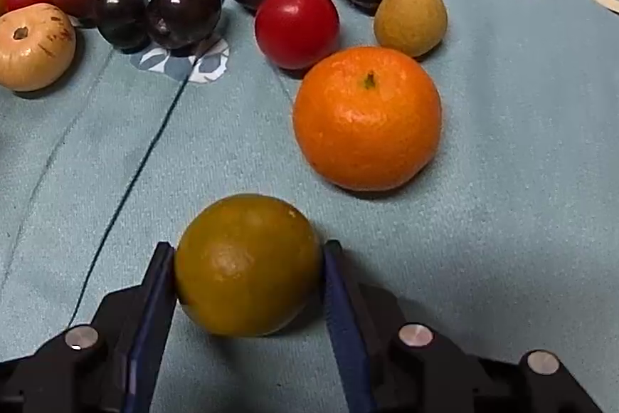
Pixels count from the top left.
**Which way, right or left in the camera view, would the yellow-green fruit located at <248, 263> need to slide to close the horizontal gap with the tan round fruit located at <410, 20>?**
right

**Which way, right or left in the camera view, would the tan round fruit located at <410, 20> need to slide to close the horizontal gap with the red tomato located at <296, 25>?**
left

